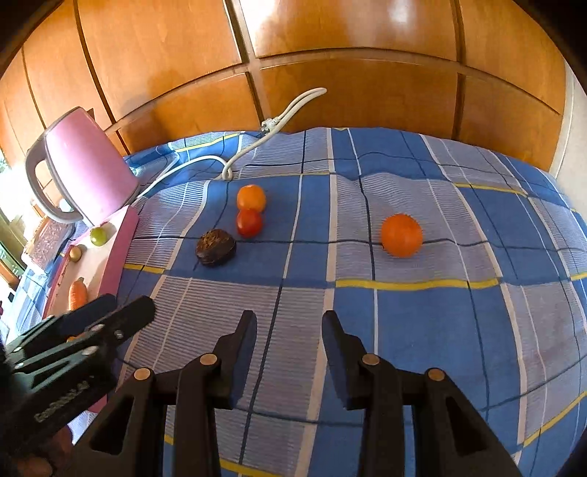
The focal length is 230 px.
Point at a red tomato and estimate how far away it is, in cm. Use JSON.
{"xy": [249, 221], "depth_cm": 22.1}
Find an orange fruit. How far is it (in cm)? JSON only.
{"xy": [402, 237], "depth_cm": 16.8}
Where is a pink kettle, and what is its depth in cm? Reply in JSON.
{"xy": [106, 192], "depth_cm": 29.1}
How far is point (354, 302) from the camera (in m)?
0.168
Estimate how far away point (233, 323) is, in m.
0.173
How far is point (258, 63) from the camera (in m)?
0.286
